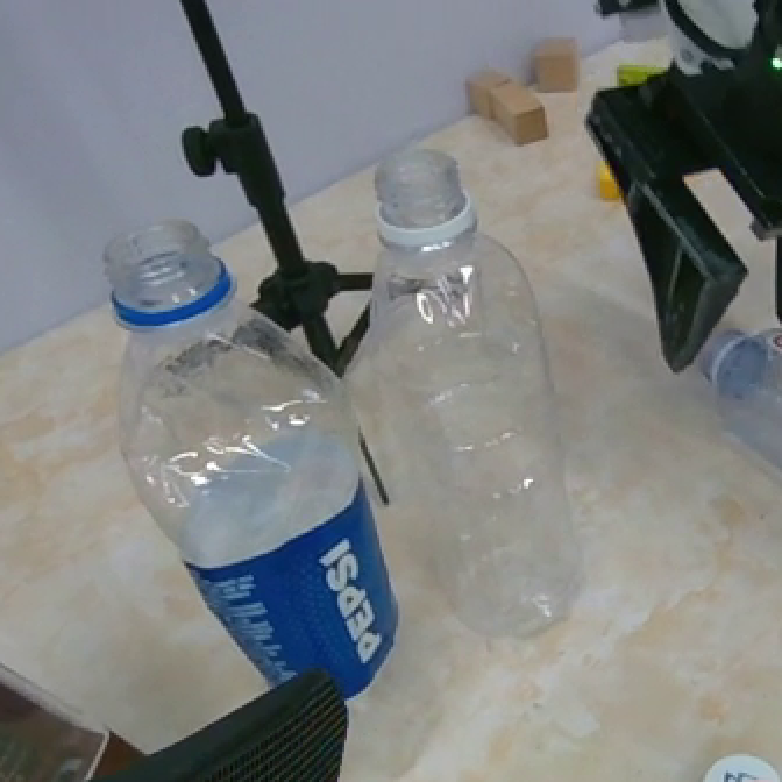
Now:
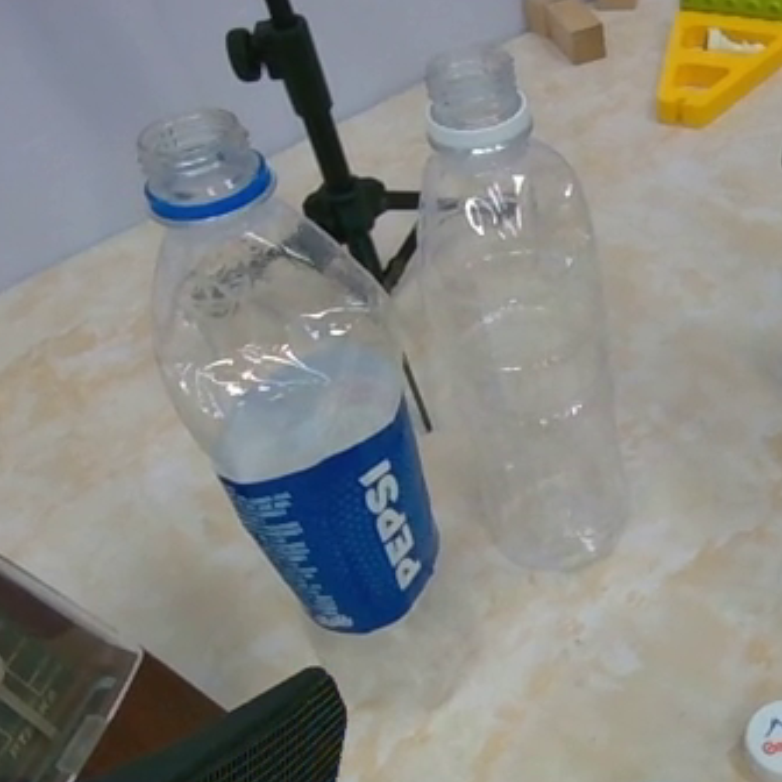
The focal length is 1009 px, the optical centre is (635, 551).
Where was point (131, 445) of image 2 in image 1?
[91, 527]
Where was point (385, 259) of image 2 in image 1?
[338, 338]
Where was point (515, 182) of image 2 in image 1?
[463, 273]
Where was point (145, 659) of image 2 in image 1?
[111, 740]
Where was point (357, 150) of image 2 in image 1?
[309, 233]
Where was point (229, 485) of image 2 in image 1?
[193, 569]
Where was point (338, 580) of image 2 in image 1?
[302, 657]
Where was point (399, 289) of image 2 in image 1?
[352, 367]
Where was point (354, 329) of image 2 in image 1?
[313, 419]
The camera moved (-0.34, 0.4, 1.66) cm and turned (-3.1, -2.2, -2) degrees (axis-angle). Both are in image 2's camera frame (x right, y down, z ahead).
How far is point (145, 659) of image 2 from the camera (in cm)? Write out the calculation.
Same point in image 1: (111, 740)
Lens distortion: small
Corrected for the turn = (111, 740) rotated by (3.1, 2.2, 2) degrees = (158, 664)
Shift in x = 158 - 145 = 13 px
Pixels from centre = 158 - 635 = -477 px
Depth = (focal length · move right - pixels from centre · move ahead) / shift = (1009 · (-0.34) - (-477) · 1.66) / 13 = (-343.06 - (-791.82)) / 13 = 448.76 / 13 = 34.5 cm
